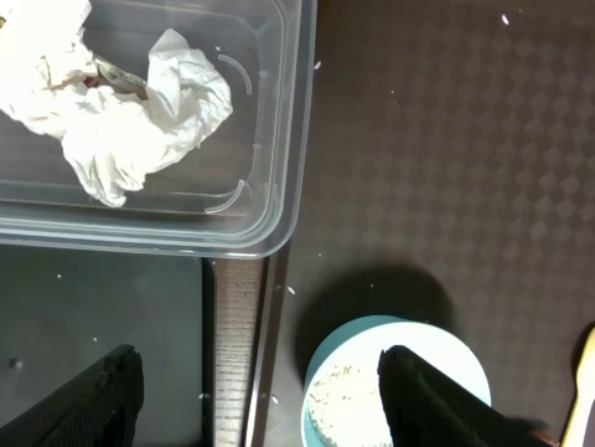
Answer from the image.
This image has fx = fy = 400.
> In this image, would the brown tray at x=455, y=148 be right or left of the crumpled white tissue at x=119, y=106?
Right
> If the gripper travels 190 millimetres the way it's pointing, do its fingertips stop short of the point level with the crumpled white tissue at x=119, y=106? (Y/N)
N
> In the direction the gripper is pointing, would moving 300 millimetres leave the fingertips short of the brown tray at x=455, y=148? (Y/N)
N
> To increase the distance from the crumpled white tissue at x=119, y=106, which vertical direction in the image should the gripper take?
Down
